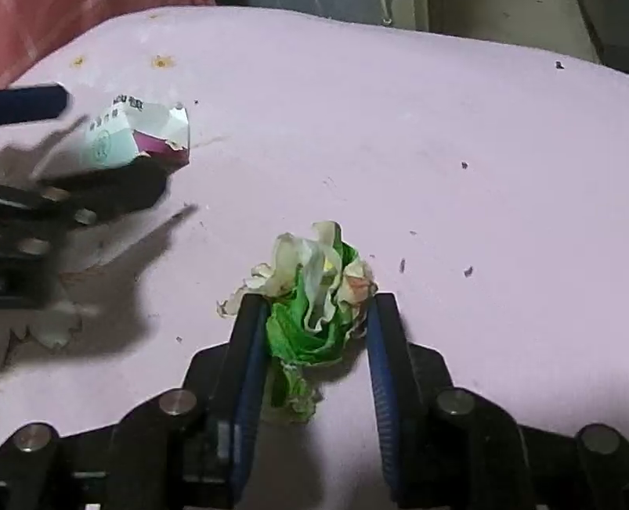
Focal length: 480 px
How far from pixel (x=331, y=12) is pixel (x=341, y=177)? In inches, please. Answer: The 3D distance between pixel (x=341, y=177) and pixel (x=331, y=12) comes to 21.5 inches.
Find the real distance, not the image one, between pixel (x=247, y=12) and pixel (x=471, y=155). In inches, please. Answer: The actual distance between pixel (x=247, y=12) and pixel (x=471, y=155) is close to 7.1 inches.
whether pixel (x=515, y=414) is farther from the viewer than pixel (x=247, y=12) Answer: No.
